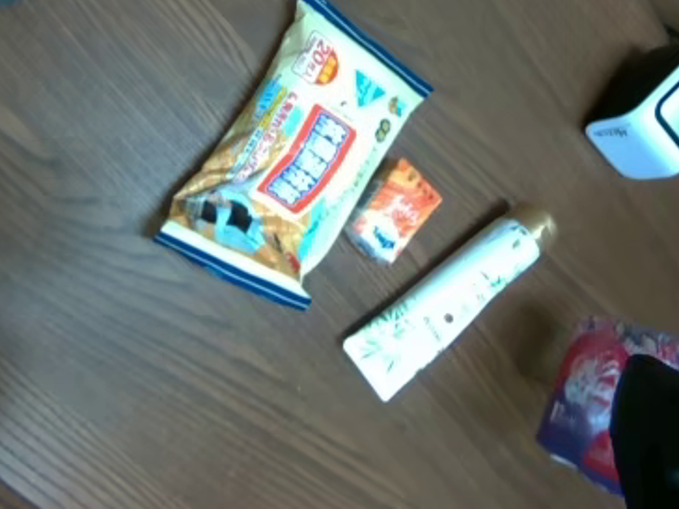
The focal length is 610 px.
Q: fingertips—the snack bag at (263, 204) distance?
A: about 36.7 cm
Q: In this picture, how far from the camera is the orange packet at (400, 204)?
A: about 49.7 cm
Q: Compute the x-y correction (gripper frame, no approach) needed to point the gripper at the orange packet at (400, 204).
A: 9.4 cm right, then 16.8 cm down
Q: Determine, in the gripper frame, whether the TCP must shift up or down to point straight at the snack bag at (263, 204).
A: down
